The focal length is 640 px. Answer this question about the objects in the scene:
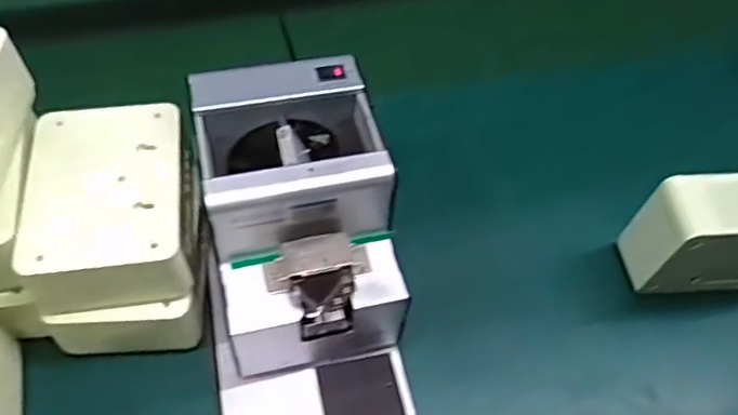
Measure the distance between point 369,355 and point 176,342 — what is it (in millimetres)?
147

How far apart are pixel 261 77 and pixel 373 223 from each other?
0.438 feet

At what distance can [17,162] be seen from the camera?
1.454 feet

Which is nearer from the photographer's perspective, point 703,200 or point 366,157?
point 366,157

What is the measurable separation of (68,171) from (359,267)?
0.690ft

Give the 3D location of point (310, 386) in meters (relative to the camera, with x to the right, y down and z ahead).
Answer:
(-0.044, 0.134, 0.479)

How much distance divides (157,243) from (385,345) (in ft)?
0.631

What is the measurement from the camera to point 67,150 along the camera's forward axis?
448mm

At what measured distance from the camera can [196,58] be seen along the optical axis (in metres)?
0.735

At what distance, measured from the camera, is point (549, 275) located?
0.596 meters

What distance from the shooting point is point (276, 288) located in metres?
0.437

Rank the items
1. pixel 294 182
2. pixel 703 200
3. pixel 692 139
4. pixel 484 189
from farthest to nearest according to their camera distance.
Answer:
pixel 692 139 > pixel 484 189 > pixel 703 200 > pixel 294 182

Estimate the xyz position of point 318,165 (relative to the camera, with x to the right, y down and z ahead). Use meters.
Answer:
(-0.033, -0.027, 0.419)

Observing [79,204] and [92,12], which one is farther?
[92,12]

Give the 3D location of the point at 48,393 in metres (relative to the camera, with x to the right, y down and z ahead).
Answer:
(-0.231, 0.134, 0.461)

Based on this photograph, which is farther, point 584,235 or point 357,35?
point 357,35

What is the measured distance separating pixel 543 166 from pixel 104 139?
372 millimetres

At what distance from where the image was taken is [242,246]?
449mm

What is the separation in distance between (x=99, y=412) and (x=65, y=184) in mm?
164

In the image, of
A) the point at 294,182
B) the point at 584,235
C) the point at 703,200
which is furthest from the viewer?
the point at 584,235

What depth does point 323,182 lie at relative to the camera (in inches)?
16.16

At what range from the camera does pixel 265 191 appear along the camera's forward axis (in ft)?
1.326

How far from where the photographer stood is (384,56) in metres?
0.690
